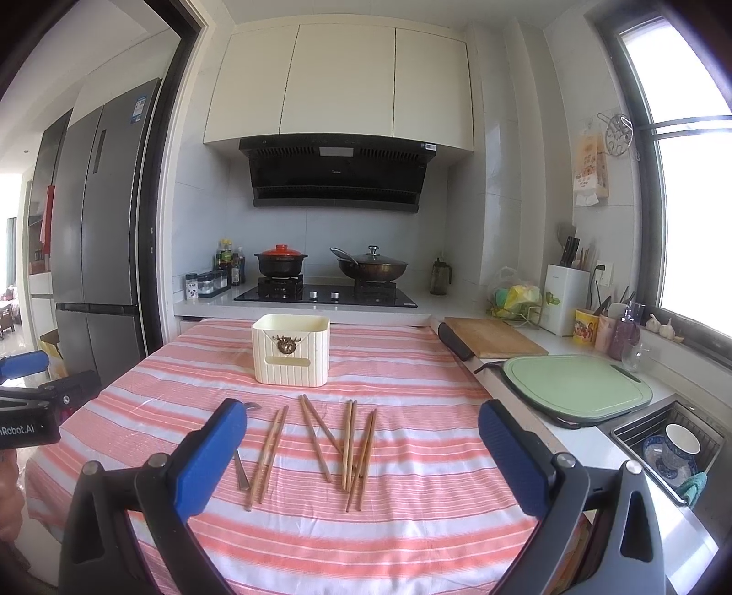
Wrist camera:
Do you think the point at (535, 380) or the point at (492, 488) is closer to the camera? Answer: the point at (492, 488)
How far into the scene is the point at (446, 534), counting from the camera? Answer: 240 millimeters
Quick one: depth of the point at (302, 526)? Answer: 250 millimeters
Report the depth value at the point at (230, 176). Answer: 1355 millimeters
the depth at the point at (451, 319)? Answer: 890 millimeters
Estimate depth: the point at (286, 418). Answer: 462 millimeters
